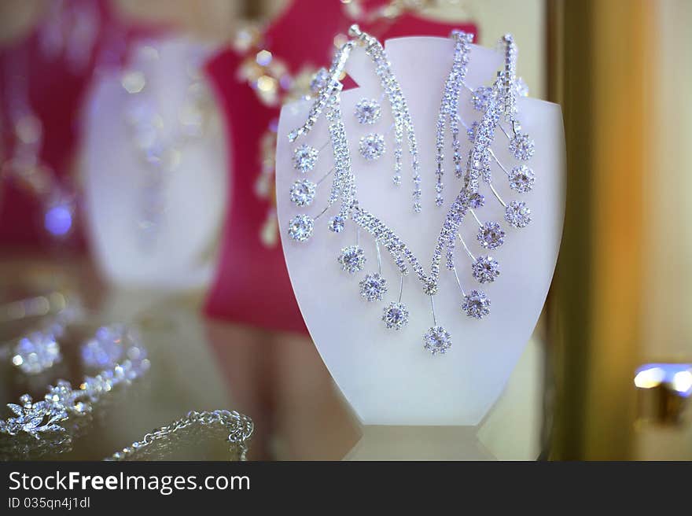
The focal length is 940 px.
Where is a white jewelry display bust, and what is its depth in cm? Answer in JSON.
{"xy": [358, 323], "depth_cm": 45.6}
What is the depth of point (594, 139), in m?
0.48
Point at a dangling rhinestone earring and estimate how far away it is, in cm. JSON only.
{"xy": [395, 111], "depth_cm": 45.0}
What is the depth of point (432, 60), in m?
0.45
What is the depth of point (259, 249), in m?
0.65
